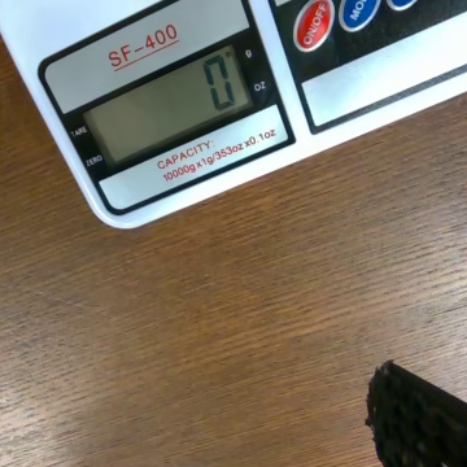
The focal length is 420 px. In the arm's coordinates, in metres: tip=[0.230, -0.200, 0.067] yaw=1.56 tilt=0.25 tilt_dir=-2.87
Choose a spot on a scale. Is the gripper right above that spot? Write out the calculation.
Scale: pixel (195, 91)
Going straight down, the gripper lands at: (190, 278)
Gap right in the picture: about 0.001 m
Gap up in the picture: about 0.069 m
Picture right, in the arm's axes = (cos(yaw), sin(yaw)) = (cos(1.56), sin(1.56)) = (0.011, 1.000)
Picture up, in the arm's axes = (-sin(yaw), cos(yaw)) = (-1.000, 0.011)
Move = gap right * picture right + gap up * picture up = 0.001 * (0.011, 1.000) + 0.069 * (-1.000, 0.011) = (-0.069, 0.002) m
Goal = tip + move = (0.230, -0.200) + (-0.069, 0.002) = (0.161, -0.198) m
Distance to move = sqrt((-0.069)^2 + 0.002^2) = 0.069 m
Lined up (within 0.02 m)? 0.069 >= 0.02, so no
